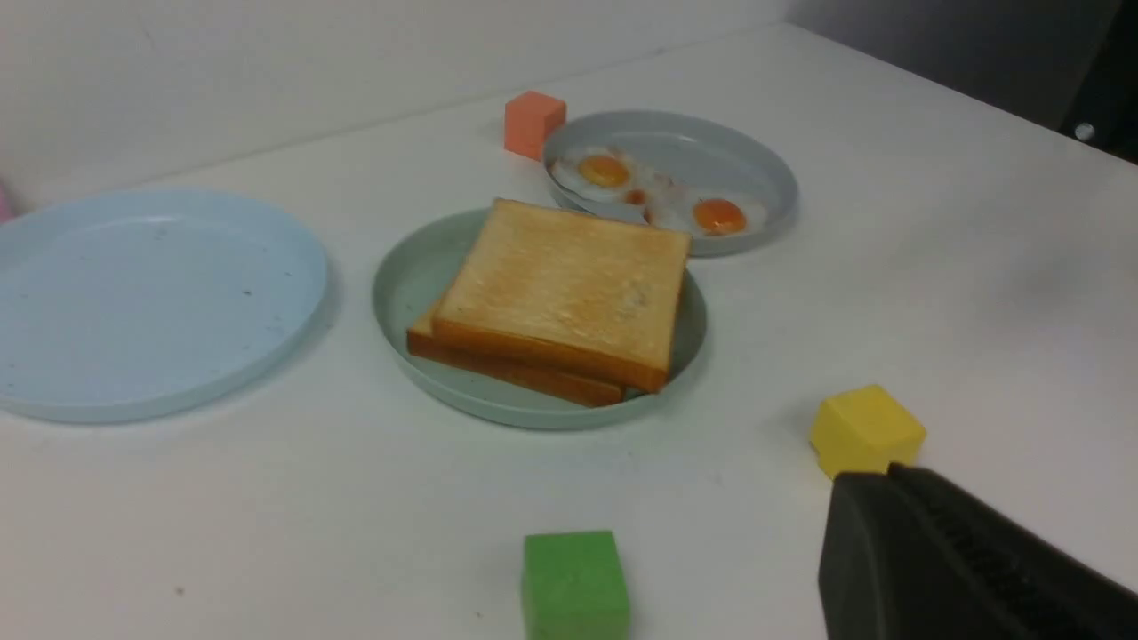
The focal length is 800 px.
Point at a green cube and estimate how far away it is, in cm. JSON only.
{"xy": [573, 581], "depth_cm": 28.0}
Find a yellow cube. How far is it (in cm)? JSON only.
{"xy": [865, 428], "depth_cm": 36.1}
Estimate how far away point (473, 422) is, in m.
0.39
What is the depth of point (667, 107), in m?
0.70
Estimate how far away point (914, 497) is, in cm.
10.6
